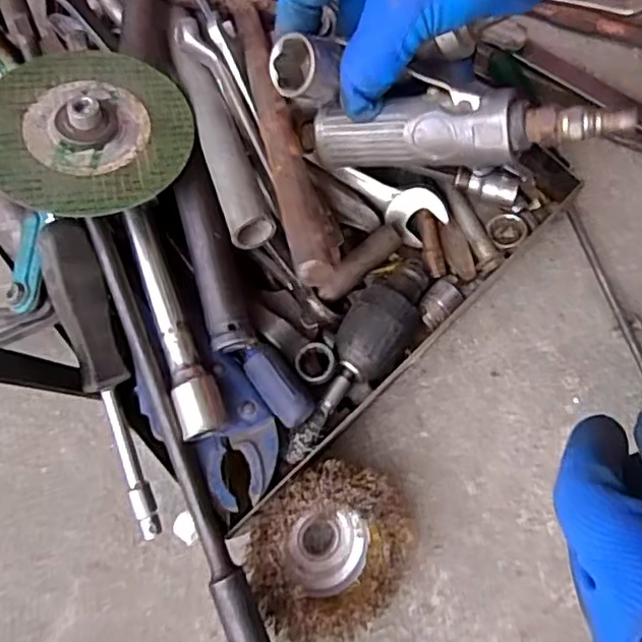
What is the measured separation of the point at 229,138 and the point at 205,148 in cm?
1.3

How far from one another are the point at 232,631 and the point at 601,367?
0.786 ft

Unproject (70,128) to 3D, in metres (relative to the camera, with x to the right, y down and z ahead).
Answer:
(-0.120, -0.095, 0.302)

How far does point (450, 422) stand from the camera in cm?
38.0

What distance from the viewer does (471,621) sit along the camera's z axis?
35.2 centimetres

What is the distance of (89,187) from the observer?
299mm

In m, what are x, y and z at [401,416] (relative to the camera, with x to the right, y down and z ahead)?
(0.048, 0.049, 0.383)

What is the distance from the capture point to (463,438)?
37.8cm

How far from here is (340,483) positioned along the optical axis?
328 millimetres

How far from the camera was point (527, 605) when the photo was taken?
1.161ft

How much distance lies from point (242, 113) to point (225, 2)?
0.11 m

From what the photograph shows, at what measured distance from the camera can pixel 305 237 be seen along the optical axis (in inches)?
9.78

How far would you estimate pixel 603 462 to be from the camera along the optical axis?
21.7 centimetres

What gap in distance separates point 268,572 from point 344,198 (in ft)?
0.65

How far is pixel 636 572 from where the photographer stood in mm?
181

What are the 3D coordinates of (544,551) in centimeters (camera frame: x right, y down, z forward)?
(11.8, 11.4, 35.8)

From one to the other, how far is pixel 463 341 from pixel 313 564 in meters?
0.14
